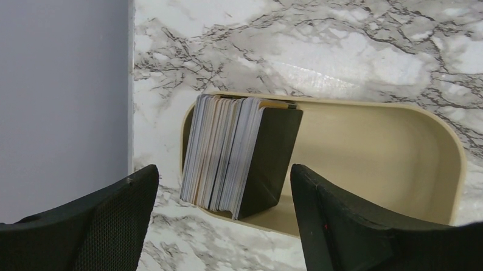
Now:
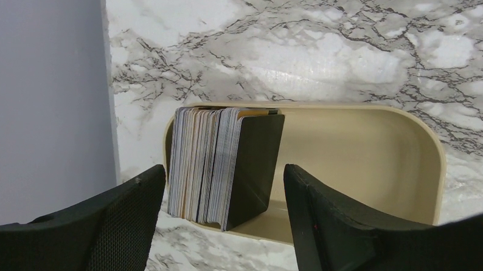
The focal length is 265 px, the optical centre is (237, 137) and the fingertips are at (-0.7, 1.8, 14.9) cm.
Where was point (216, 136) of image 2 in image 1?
[236, 124]
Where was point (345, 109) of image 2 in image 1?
[366, 106]
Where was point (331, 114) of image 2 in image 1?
[350, 112]
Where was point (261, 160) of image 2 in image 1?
[276, 153]
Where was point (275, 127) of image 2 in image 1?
[293, 122]
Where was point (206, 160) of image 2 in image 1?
[223, 148]
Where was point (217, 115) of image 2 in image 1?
[239, 104]
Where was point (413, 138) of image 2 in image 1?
[432, 141]
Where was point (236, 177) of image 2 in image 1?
[252, 167]
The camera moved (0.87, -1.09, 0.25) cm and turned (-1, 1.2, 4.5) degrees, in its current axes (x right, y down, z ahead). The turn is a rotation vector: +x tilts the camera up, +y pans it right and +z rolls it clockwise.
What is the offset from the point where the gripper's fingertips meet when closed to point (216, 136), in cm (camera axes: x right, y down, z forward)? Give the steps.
Match in image 1: (236, 124)
Lens distortion: small
Without the rotation = (236, 124) rotated by (1, -1.2, -4.5) degrees = (229, 120)
Disparity in y = 120 - 136 = -16 px
Pixels from centre = 120 - 137 = -17 px
Depth = (focal length * move down - pixels from centre * move ahead) / disparity = (265 * (-1.09) - (-17) * 0.25) / (-16) = (-288.85 - (-4.25)) / (-16) = -284.6 / (-16) = 17.8 cm
Right of the camera = (x - centre x) * depth / focal length = (216 - 237) * 17.8 / 265 = -1.4 cm
Down from the camera = (y - centre y) * depth / focal length = (136 - 137) * 17.8 / 265 = -0.1 cm
Offset = (right, down, depth) - fingertips = (-1.4, -0.1, 17.8) - (-0.7, 1.8, 14.9) = (-0.7, -1.9, 2.9) cm
If I closed now, would that point be between the fingertips? no
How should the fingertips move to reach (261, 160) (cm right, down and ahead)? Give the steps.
Match in image 1: (276, 153)
Lens distortion: small
Without the rotation = (276, 153) rotated by (1, -1.2, -4.5) degrees = (271, 145)
Disparity in y = 145 - 160 = -15 px
Pixels from centre = 145 - 137 = 8 px
Depth = (focal length * move down - pixels from centre * move ahead) / disparity = (265 * (-1.09) - 8 * 0.25) / (-15) = (-288.85 - 2) / (-15) = -290.85 / (-15) = 19.4 cm
Right of the camera = (x - centre x) * depth / focal length = (261 - 237) * 19.4 / 265 = 1.8 cm
Down from the camera = (y - centre y) * depth / focal length = (160 - 137) * 19.4 / 265 = 1.7 cm
Offset = (right, down, depth) - fingertips = (1.8, 1.7, 19.4) - (-0.7, 1.8, 14.9) = (2.5, -0.1, 4.5) cm
If I closed now, would that point be between the fingertips? no
